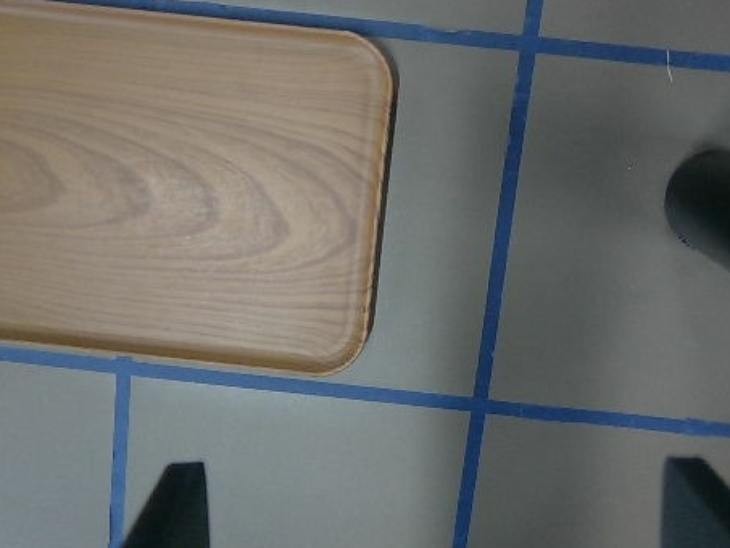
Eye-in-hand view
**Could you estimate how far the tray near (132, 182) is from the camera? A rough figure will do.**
48 centimeters.

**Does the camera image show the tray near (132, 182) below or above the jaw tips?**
Above.

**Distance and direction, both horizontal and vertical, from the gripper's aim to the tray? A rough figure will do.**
Left by 17 centimeters / up by 4 centimeters.

